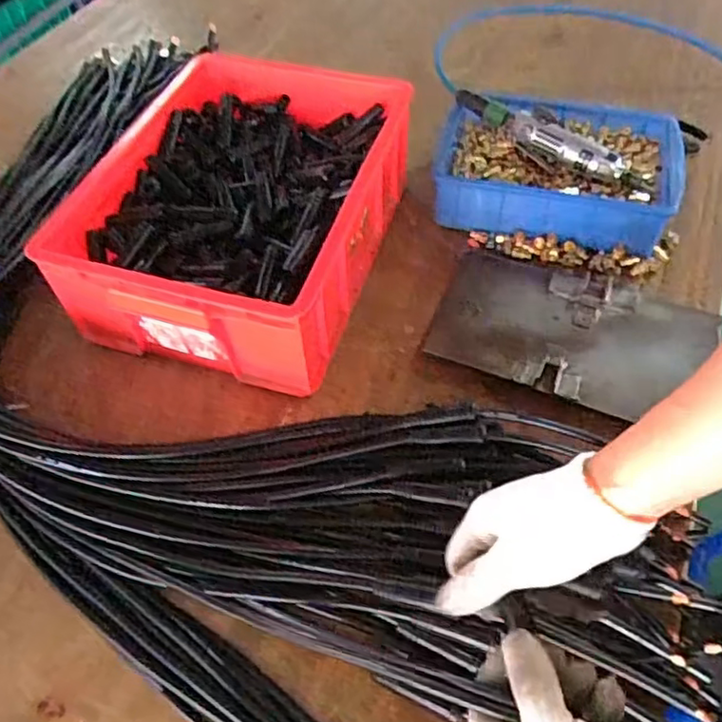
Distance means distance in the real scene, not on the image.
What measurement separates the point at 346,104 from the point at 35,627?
69.3 centimetres

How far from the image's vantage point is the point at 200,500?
0.60m

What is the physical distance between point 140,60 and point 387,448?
2.894 feet

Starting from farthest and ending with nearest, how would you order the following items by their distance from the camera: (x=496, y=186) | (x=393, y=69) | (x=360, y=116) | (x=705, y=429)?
(x=393, y=69) → (x=360, y=116) → (x=496, y=186) → (x=705, y=429)

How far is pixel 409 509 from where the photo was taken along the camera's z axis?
0.58 meters

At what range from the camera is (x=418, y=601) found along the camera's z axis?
50.9 centimetres

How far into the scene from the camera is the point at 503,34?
1061 mm

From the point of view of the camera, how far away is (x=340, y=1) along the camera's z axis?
1333 millimetres

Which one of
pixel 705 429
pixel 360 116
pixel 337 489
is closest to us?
pixel 705 429

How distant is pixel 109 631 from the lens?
53.8 cm

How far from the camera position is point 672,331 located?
71.8 centimetres

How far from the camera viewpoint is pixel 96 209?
0.72 m

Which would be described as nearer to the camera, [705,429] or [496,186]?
[705,429]

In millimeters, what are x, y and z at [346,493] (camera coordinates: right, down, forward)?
(-14, 124, 603)

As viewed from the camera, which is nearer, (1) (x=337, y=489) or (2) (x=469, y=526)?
(2) (x=469, y=526)

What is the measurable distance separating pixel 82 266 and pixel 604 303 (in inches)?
22.06

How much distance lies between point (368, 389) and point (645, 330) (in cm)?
31.9

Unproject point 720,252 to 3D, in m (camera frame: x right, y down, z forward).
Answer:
(0.441, -0.133, 0.789)

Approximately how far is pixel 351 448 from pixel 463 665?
216 millimetres

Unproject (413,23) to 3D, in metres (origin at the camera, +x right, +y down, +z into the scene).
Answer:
(0.102, -0.655, 1.246)

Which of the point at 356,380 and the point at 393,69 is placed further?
the point at 393,69

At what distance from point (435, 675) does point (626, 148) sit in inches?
27.59

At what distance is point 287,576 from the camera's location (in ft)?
1.81
